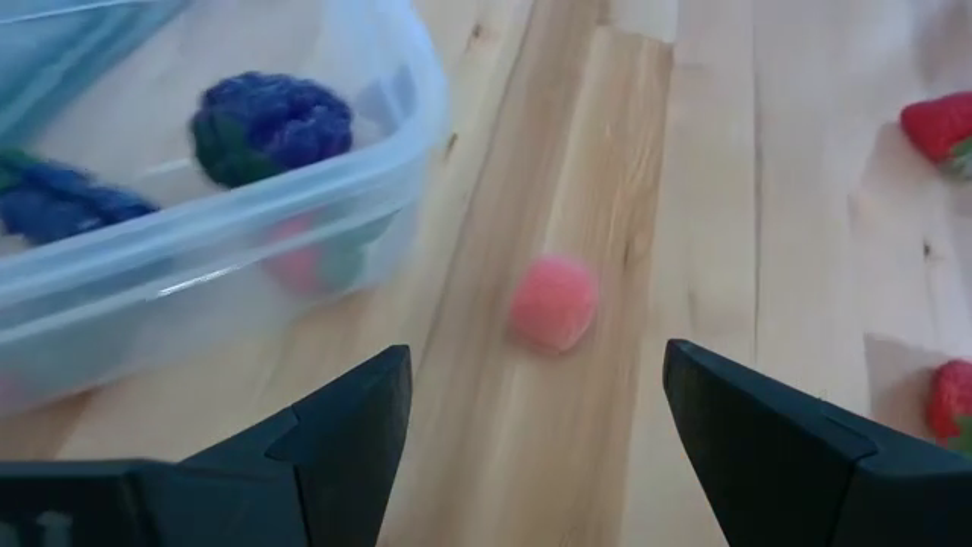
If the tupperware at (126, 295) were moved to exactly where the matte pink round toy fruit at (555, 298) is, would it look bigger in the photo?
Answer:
No.
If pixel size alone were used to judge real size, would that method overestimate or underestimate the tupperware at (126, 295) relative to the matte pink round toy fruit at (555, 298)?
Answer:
Overestimate.
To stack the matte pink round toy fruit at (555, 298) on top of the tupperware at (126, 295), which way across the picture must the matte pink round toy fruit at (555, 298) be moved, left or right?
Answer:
Left.
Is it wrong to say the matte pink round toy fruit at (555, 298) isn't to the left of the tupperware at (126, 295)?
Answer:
No.
